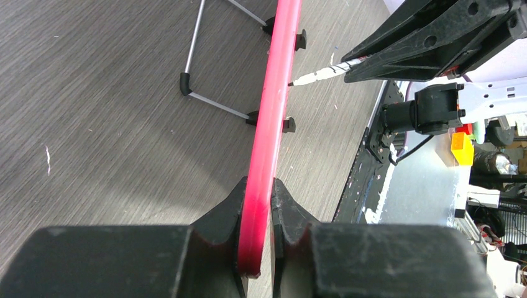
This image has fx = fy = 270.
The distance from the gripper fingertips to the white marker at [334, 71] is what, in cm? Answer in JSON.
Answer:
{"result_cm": 15.1}
